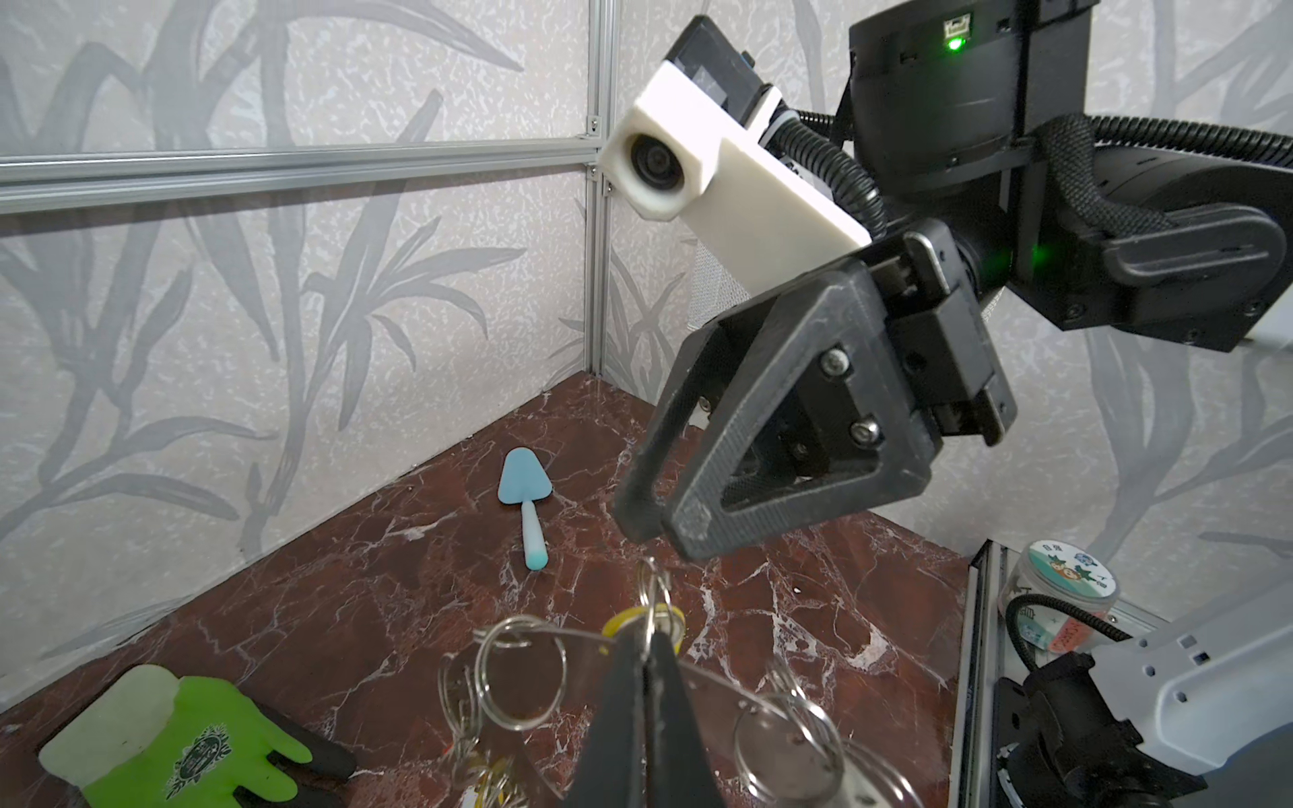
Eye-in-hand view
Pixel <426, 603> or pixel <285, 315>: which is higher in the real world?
pixel <285, 315>
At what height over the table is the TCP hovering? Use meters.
0.379
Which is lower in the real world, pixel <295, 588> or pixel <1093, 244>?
pixel <295, 588>
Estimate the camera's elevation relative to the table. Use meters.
0.474
